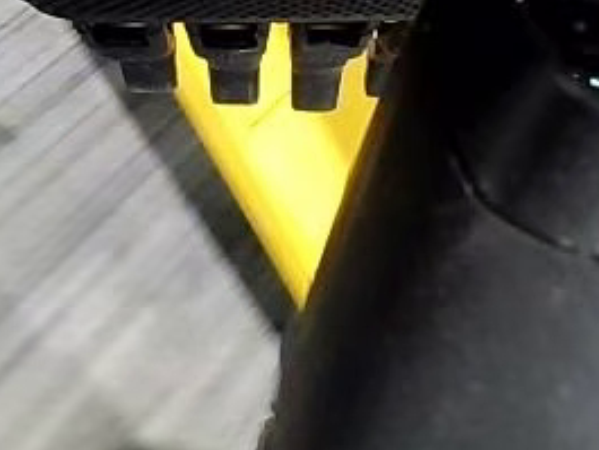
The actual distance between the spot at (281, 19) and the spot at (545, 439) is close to 6 cm.
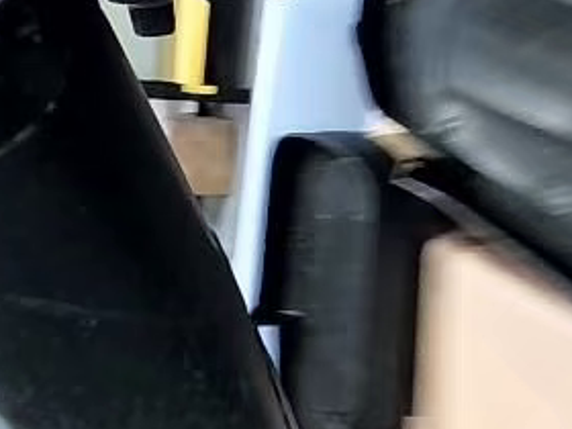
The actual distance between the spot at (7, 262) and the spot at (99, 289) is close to 1 cm.
